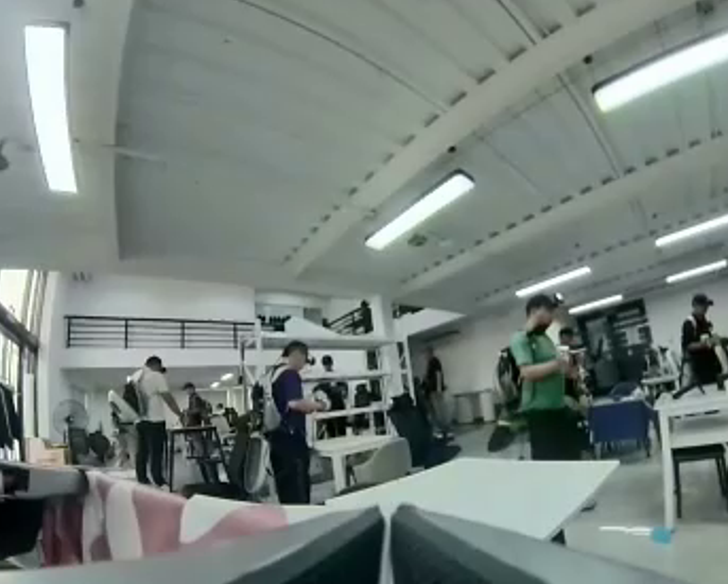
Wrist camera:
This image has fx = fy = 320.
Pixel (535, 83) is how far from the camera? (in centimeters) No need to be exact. 165
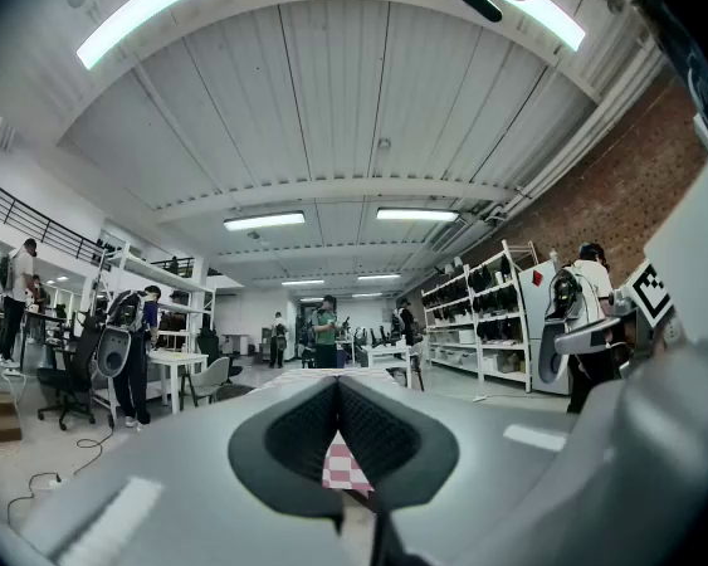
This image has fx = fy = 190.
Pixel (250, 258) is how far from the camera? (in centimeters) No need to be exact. 401
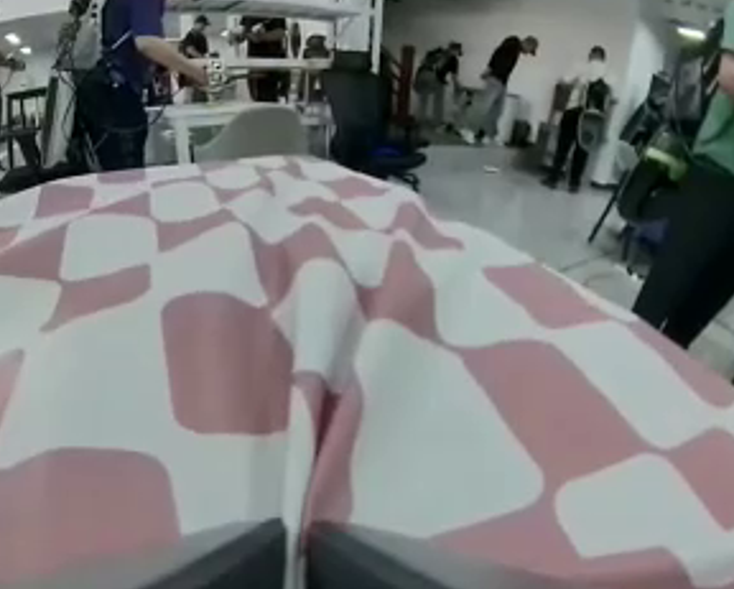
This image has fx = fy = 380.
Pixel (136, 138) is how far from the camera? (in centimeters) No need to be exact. 159
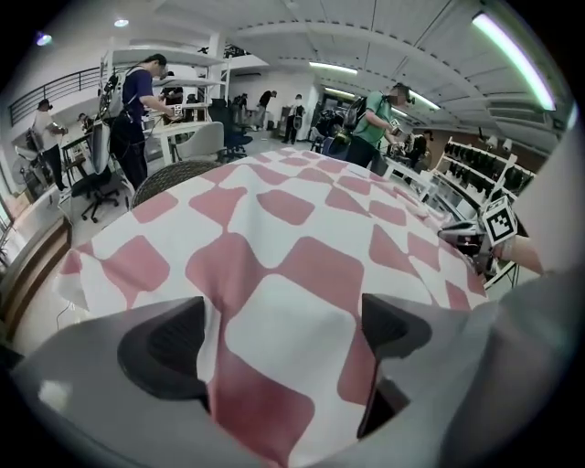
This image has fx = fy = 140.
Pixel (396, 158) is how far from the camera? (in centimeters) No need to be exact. 125
